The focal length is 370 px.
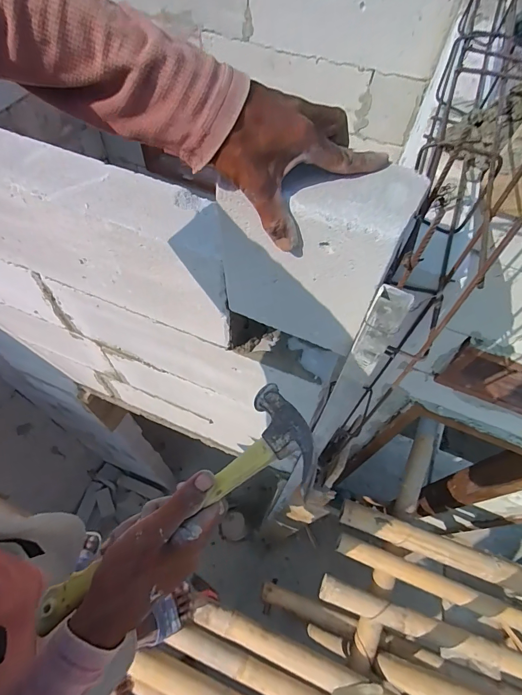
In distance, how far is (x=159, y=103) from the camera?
0.823ft

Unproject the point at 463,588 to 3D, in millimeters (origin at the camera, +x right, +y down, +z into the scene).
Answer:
(624, 745, 1132)

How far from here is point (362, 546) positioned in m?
1.18

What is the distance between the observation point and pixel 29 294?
2.460 ft

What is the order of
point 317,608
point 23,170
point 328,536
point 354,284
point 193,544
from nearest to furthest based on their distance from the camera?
1. point 193,544
2. point 354,284
3. point 23,170
4. point 317,608
5. point 328,536

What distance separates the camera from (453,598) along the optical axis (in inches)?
44.24

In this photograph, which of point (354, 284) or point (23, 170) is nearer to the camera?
point (354, 284)

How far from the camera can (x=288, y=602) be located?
1.18 meters

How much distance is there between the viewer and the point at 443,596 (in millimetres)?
1125

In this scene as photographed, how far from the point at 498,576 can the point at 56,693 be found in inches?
51.16

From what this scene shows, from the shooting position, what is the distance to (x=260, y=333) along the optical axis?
0.61m

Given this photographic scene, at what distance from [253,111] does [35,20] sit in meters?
0.14

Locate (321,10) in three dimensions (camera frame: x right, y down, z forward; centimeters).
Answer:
(16.5, -92.0, 100.1)

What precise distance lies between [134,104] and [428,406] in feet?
3.40

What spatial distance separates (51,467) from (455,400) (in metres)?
2.28

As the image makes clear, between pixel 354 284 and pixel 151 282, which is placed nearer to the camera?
pixel 354 284

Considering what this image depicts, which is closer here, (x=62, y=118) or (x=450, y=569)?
(x=450, y=569)

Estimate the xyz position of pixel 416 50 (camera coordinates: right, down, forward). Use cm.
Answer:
(42.6, -81.4, 100.4)

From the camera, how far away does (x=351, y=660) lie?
44.58 inches

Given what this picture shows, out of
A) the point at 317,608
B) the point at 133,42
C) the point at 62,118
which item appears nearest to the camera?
the point at 133,42

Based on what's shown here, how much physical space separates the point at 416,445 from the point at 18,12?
154.7cm

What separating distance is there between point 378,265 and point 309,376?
0.918 feet

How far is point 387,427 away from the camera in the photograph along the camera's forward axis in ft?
4.03
